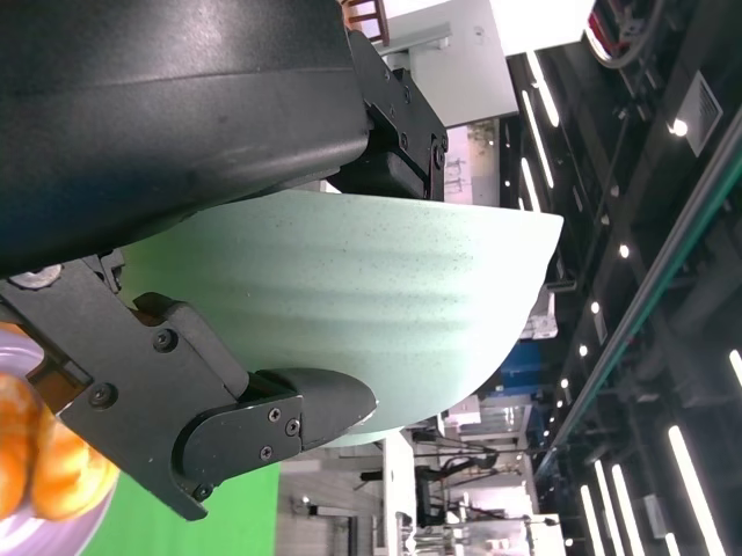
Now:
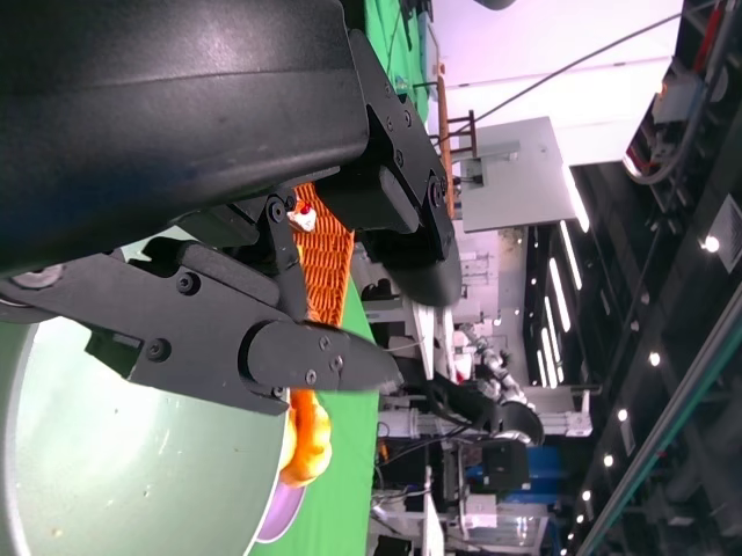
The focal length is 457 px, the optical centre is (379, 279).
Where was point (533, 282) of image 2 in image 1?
[507, 184]
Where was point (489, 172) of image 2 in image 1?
[419, 64]
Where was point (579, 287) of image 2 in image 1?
[551, 186]
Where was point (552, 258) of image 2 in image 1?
[524, 158]
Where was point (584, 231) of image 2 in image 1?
[554, 125]
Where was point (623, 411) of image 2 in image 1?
[595, 304]
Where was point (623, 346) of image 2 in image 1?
[595, 242]
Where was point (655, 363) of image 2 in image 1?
[625, 254]
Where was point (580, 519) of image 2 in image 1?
[559, 404]
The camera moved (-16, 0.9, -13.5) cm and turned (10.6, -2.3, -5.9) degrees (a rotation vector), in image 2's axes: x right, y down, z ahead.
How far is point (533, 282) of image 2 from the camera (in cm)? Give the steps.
Same point in image 1: (507, 184)
Lens distortion: small
With the camera's turn undone = (507, 184) rotated by (-10.6, 2.3, 5.9) degrees = (529, 284)
Parallax in x = 529 − 533 = -4 px, too small to triangulate
Depth by eye ≈ 617.5 cm
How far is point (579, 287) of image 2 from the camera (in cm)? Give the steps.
Same point in image 1: (551, 186)
Lens distortion: small
With the camera's turn undone = (551, 186) rotated by (-10.6, 2.3, 5.9) degrees = (574, 290)
Parallax in x = 574 − 579 = -5 px, too small to triangulate
Depth by eye ≈ 589.3 cm
